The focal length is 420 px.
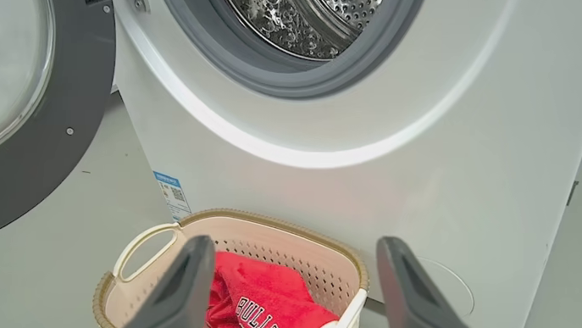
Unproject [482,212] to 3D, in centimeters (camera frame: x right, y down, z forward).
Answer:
(17.7, 4.5, 39.0)

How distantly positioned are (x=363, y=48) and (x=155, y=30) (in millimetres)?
256

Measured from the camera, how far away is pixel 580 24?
0.954 feet

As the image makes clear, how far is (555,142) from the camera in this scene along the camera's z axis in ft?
1.08

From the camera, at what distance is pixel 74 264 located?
0.72 m

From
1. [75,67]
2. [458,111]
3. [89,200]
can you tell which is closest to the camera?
[458,111]

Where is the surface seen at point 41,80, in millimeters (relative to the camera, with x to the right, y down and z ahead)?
(-262, -86, 447)

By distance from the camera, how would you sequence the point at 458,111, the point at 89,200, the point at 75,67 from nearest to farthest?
the point at 458,111
the point at 75,67
the point at 89,200

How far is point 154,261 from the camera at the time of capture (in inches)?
20.42

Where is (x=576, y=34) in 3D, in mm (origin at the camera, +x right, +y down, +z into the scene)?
(187, -84, 294)

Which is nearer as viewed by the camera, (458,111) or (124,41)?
(458,111)

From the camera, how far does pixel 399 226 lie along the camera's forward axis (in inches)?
17.67

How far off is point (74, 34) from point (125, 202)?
0.47 m

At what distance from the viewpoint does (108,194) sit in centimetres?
91.8

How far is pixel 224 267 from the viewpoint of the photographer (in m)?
0.50

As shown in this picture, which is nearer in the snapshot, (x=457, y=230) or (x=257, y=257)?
(x=457, y=230)

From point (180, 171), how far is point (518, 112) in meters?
0.45

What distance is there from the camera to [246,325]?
43.0cm

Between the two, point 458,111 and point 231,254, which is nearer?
point 458,111

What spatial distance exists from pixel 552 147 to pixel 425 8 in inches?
5.82

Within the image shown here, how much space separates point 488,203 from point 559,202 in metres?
0.06

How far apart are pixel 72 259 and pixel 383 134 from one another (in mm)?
618

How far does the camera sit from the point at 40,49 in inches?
17.34
